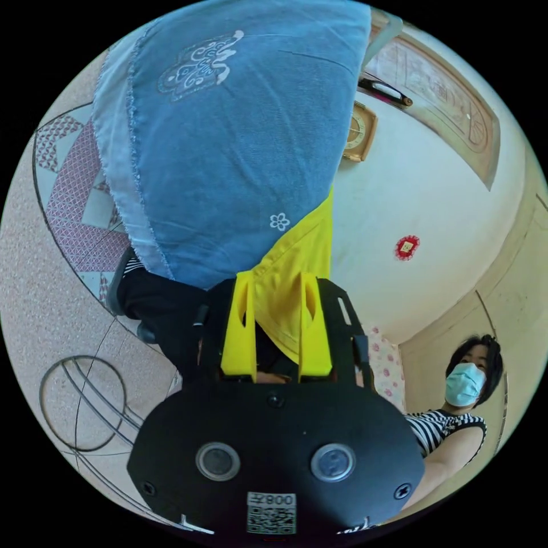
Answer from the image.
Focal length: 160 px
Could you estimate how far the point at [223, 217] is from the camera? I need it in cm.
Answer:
27.3 cm
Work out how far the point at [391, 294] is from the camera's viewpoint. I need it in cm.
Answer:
229.5 cm
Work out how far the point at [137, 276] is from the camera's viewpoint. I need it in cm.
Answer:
43.3 cm
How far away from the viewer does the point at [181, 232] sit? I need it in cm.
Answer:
31.0 cm
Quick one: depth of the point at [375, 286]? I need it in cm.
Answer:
226.0 cm
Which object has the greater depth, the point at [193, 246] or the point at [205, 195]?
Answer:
the point at [193, 246]
